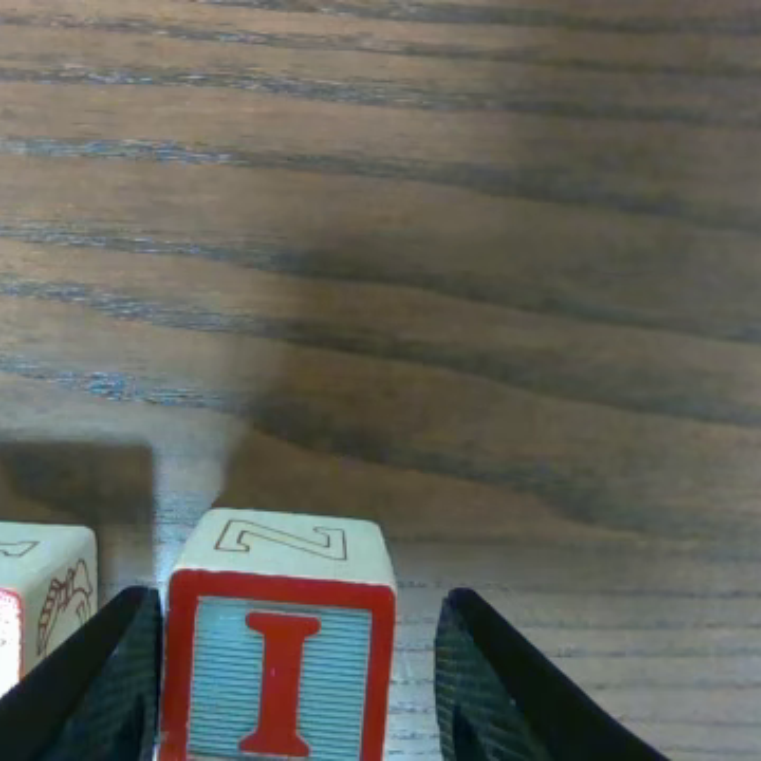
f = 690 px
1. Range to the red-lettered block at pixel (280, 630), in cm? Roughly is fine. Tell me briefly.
About 8 cm.
